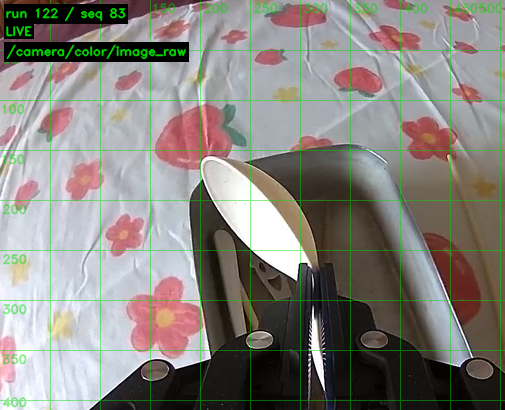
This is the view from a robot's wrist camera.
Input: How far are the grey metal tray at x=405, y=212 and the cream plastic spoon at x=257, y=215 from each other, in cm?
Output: 8.7
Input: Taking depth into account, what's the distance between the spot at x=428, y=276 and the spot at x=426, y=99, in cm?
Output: 21.2
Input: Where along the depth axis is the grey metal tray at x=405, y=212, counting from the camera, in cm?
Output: 17.6
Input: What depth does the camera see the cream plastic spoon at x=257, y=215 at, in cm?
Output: 15.0
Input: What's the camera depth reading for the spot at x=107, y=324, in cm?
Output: 21.4
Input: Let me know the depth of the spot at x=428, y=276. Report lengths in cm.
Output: 16.0
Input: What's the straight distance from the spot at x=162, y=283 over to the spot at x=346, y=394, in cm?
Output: 18.2
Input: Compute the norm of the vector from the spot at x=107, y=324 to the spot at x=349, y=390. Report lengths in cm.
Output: 19.9
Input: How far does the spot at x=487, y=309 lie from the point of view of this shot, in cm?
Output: 18.1
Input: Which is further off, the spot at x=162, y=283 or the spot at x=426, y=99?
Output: spot at x=426, y=99
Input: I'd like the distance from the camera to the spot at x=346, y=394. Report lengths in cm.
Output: 6.5
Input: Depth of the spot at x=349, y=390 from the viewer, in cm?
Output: 6.6
